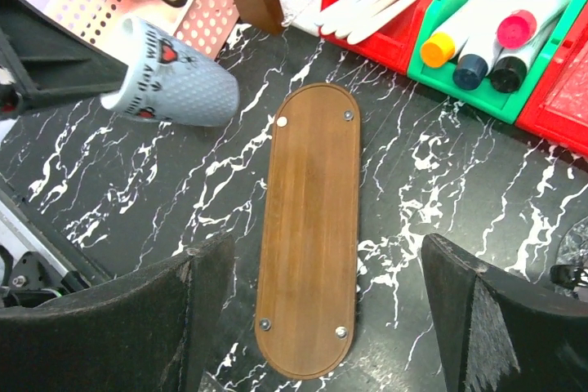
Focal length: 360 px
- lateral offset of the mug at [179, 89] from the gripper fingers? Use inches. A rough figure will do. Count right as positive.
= -4
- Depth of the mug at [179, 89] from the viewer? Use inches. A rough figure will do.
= 10
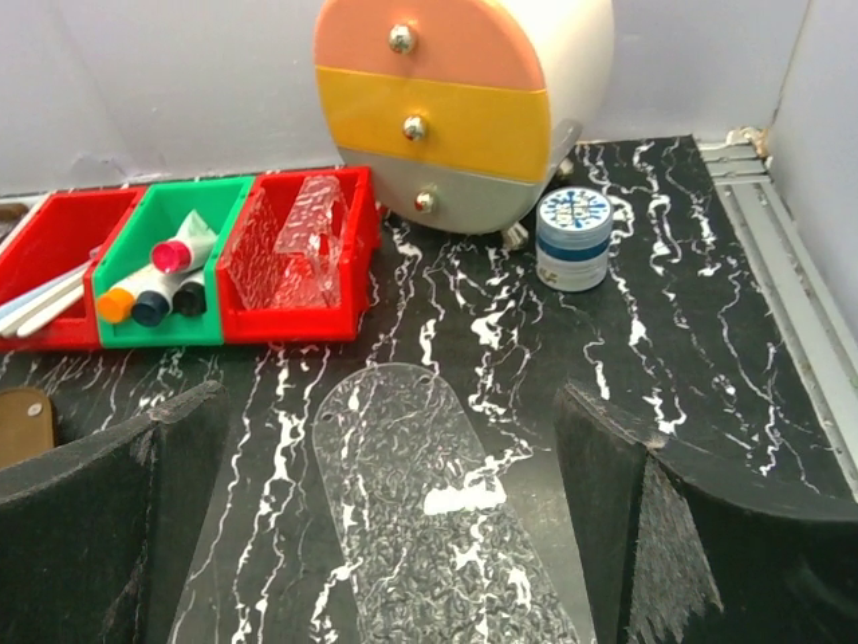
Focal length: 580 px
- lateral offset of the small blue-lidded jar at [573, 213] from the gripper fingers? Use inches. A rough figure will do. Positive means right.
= +6
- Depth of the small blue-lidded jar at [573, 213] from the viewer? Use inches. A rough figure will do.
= 19
